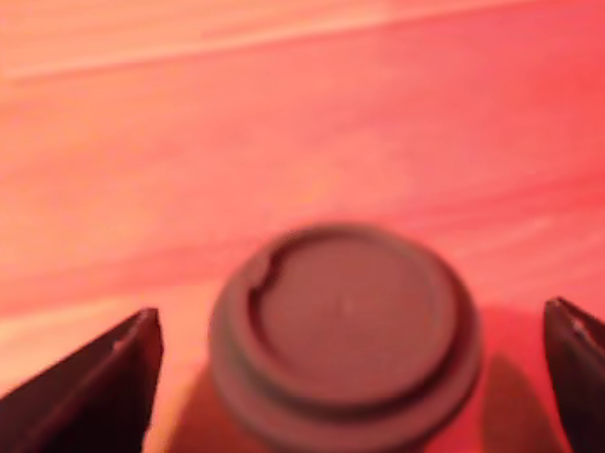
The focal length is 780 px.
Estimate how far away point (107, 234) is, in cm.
16.9
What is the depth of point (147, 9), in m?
0.207
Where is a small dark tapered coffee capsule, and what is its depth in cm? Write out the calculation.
Position in the image: (344, 345)
Edge pixels: (229, 284), (439, 428)
Size in pixels = √((439 - 229)² + (428 - 284)²) = 255 px
Actual size ≈ 3.2 cm
Depth = focal length × actual size / size in pixels = 780 × 3.2 / 255 = 9.8 cm
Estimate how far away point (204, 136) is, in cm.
19.2
